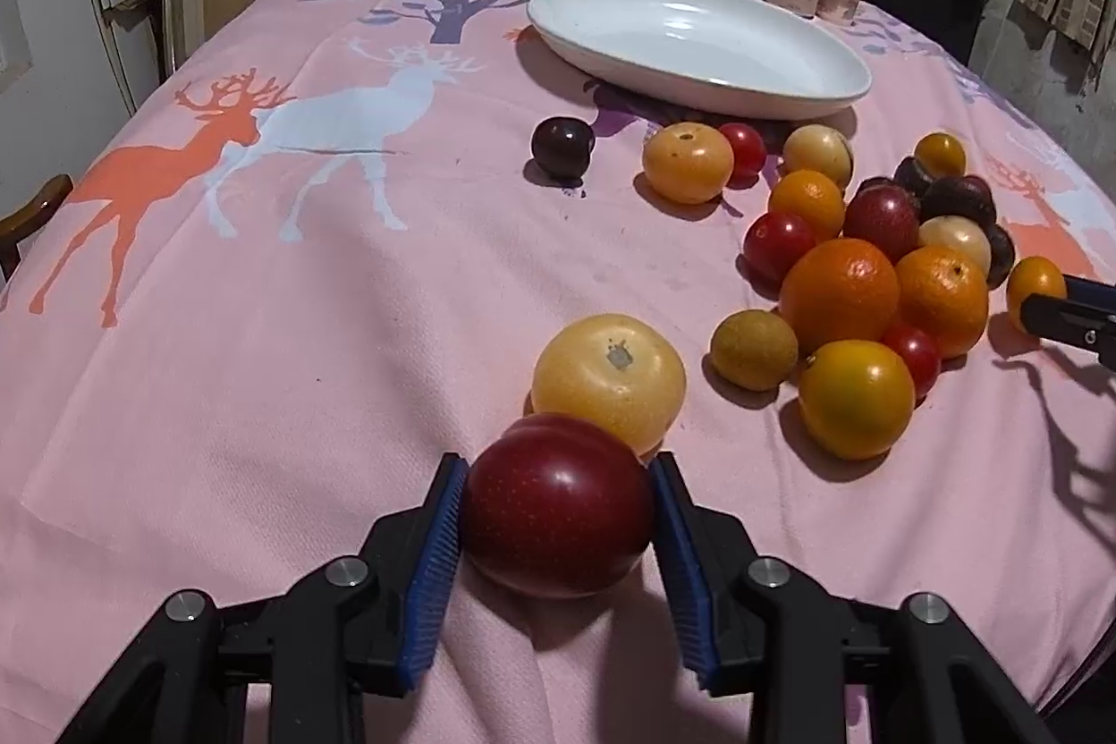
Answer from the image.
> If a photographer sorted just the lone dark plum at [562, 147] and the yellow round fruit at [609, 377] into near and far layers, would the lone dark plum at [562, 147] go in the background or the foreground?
the background
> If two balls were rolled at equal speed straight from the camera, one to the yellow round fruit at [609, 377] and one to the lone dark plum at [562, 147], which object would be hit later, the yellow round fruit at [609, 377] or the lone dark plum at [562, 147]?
the lone dark plum
